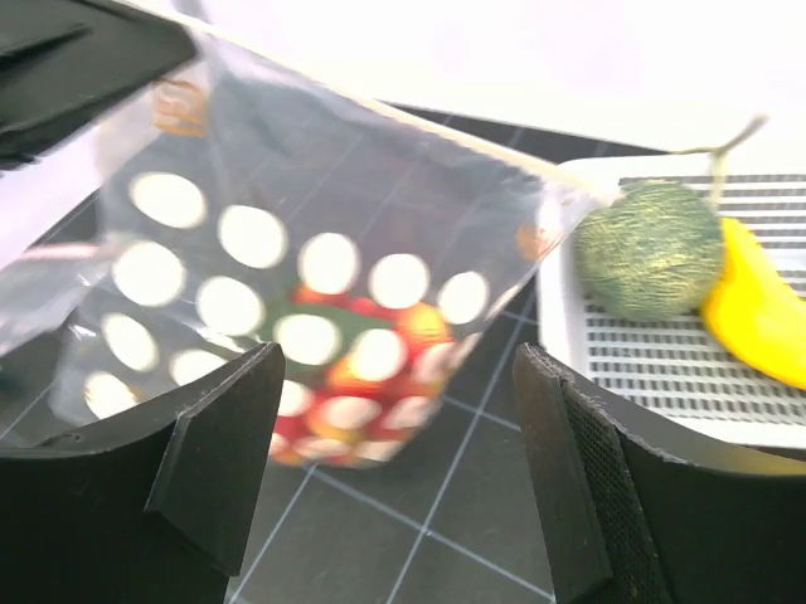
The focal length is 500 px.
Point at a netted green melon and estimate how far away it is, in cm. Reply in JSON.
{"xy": [650, 251], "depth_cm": 36.8}
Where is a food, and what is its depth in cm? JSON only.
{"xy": [753, 313], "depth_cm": 37.8}
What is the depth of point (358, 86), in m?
0.773
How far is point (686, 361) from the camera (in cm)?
42.6
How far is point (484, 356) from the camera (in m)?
0.465
